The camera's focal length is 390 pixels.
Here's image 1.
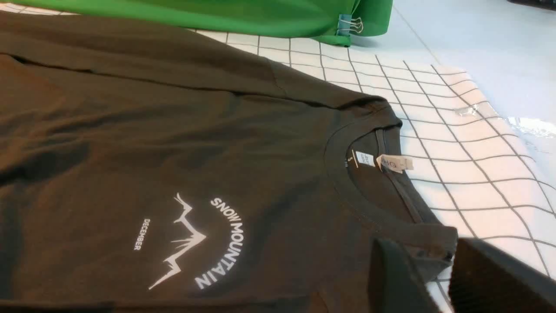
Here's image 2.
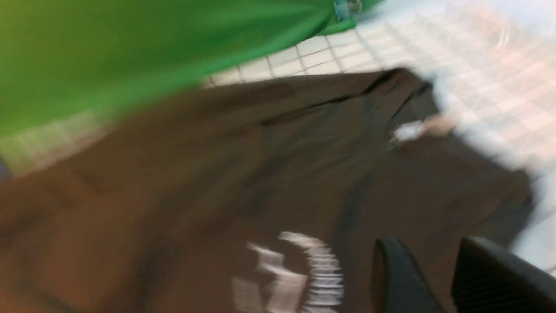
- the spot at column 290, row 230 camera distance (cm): 33.3
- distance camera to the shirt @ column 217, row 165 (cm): 43.2
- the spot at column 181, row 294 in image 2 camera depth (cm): 31.7
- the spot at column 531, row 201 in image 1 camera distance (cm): 37.8
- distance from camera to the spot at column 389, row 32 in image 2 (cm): 61.2
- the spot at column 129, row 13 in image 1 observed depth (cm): 59.3
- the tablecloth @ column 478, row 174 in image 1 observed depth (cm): 41.6
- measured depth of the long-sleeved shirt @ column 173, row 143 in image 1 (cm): 37.1
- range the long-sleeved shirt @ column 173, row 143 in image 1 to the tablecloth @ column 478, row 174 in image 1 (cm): 31.2
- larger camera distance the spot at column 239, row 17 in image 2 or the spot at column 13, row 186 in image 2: spot at column 239, row 17 in image 2
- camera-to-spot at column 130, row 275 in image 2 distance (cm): 34.8
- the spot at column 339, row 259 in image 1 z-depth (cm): 29.3
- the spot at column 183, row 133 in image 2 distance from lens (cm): 50.1
